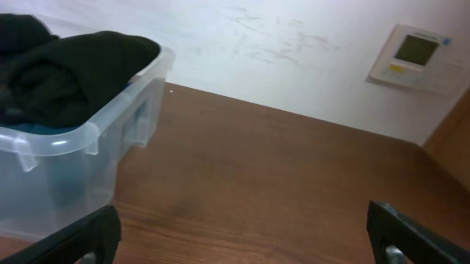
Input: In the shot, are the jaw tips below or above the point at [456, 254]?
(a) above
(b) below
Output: (a) above
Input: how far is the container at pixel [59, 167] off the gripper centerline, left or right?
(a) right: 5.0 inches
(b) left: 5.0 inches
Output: (b) left: 5.0 inches
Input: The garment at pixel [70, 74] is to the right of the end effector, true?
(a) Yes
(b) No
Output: (b) No
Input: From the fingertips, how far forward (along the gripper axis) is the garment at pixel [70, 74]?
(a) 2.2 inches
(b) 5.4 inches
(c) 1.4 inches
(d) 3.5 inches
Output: (b) 5.4 inches
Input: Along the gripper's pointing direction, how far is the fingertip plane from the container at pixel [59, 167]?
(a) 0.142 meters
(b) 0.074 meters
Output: (b) 0.074 meters
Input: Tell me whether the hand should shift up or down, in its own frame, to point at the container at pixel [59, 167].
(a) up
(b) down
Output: (b) down
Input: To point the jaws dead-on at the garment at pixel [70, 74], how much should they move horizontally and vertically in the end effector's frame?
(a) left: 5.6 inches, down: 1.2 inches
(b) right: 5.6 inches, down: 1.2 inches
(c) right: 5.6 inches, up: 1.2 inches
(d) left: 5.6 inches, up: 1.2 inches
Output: (d) left: 5.6 inches, up: 1.2 inches
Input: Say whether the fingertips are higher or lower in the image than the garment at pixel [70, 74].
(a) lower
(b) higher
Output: (a) lower
